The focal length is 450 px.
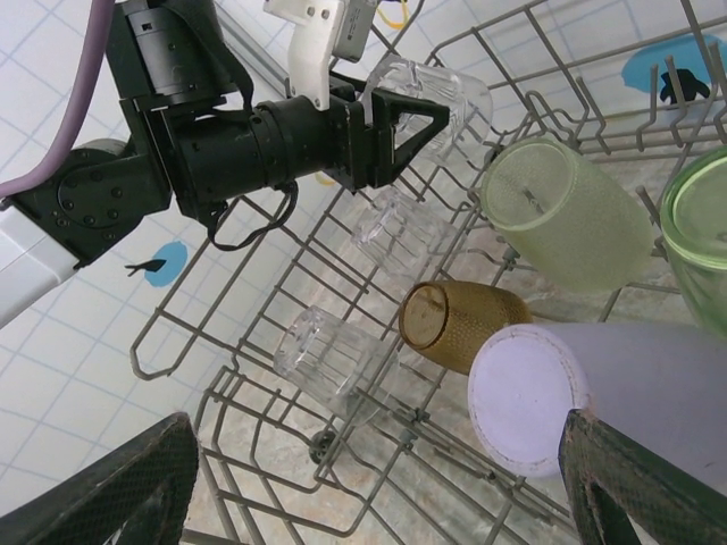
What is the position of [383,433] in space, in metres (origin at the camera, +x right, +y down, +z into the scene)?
(0.014, 0.143, 0.396)

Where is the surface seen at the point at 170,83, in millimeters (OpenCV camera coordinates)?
(-115, -111, 259)

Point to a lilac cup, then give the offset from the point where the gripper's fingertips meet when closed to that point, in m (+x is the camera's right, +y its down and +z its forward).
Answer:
[591,392], offset (0.079, 0.008, 0.064)

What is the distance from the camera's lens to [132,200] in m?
0.27

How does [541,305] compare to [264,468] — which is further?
[264,468]

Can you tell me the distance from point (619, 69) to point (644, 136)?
76 millimetres

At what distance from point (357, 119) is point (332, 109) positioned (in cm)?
2.2

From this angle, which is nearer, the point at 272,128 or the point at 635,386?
the point at 635,386

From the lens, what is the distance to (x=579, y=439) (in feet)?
0.28

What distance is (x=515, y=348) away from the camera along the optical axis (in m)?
0.19

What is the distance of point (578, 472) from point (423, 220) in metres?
0.35

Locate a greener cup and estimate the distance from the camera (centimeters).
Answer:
[699,221], 19.8 centimeters

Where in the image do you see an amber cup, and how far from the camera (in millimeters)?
(460, 324), 295 millimeters

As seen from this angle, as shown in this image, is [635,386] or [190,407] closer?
[635,386]

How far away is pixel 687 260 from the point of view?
0.19 meters

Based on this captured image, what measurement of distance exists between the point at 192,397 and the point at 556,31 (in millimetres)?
763

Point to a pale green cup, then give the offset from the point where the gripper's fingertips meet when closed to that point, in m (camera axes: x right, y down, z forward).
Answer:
[562,210], offset (0.104, -0.069, 0.146)

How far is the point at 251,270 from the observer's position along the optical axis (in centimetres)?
81.7

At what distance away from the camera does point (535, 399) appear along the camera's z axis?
0.17m

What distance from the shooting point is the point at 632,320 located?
12.79 inches

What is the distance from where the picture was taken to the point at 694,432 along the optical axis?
0.583 feet
